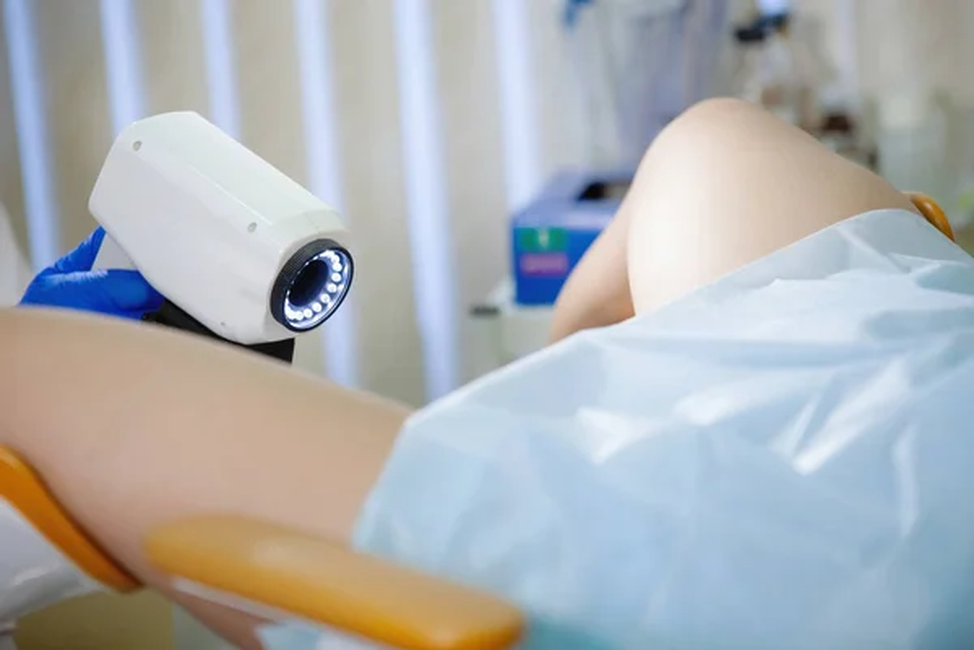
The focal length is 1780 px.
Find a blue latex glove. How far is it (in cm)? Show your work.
Position in the image: (91, 285)
Opposite edges: (34, 278), (161, 296)
Span in pixels = √((161 − 34)² + (296 − 278)²) = 128 px
Physical span ≈ 10.4 cm
Distance from the camera = focal length × physical span / span in pixels = 1780 × 10.4 / 128 = 144.6 cm
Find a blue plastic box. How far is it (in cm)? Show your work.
Position in the image: (560, 231)
Opposite edges: (515, 301), (604, 173)
Span in pixels = √((604 − 515)² + (301 − 173)²) = 156 px
Physical span ≈ 18.6 cm
Distance from the camera = focal length × physical span / span in pixels = 1780 × 18.6 / 156 = 212.2 cm
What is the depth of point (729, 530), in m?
1.085
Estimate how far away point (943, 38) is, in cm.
245.0
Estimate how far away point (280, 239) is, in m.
1.361
